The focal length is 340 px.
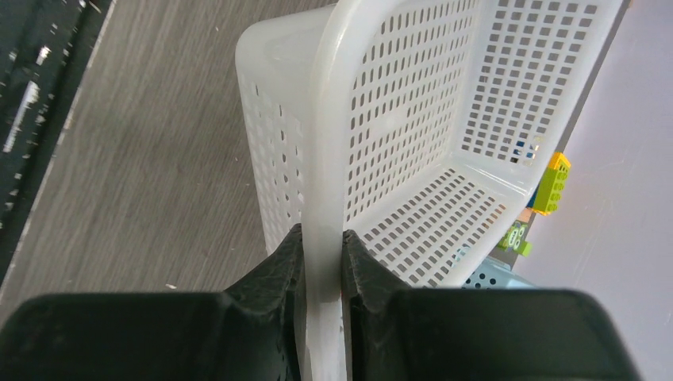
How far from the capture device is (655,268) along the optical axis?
52.8cm

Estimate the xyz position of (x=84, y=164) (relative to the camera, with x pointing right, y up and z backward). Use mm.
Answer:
(-153, 19, -210)

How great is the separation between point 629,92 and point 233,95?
28.01 inches

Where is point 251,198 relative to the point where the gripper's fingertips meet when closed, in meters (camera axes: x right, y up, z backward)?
(-0.064, 0.015, -0.136)

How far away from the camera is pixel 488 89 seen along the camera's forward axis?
0.347 metres

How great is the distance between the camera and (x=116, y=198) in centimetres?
22.6

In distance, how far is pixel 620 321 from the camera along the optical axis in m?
0.539

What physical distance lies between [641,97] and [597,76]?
84 mm

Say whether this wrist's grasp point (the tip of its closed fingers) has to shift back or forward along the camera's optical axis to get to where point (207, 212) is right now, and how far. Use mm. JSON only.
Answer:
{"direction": "forward", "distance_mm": 117}

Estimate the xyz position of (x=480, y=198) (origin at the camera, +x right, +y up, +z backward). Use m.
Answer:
(0.153, -0.004, -0.354)

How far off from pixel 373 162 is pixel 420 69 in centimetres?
8.5

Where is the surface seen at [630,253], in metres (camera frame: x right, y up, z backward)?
(0.485, -0.096, -0.552)

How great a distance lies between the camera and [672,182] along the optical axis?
0.540 m

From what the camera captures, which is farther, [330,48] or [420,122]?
[420,122]

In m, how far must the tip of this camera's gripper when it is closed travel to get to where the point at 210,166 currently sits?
0.145

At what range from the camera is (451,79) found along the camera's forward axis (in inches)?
12.95

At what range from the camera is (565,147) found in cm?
64.6

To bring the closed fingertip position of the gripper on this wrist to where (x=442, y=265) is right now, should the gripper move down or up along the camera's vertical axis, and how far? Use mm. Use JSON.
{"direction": "down", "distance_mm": 43}

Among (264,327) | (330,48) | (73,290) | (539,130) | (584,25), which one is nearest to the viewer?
(264,327)

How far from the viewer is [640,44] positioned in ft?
2.019

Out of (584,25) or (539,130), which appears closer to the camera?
(584,25)

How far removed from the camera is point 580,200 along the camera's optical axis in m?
0.618

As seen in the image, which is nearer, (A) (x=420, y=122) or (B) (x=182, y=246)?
(B) (x=182, y=246)

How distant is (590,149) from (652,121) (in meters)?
0.094

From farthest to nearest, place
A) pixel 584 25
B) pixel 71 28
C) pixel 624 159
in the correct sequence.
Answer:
1. pixel 624 159
2. pixel 584 25
3. pixel 71 28

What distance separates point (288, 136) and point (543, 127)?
29.0 cm
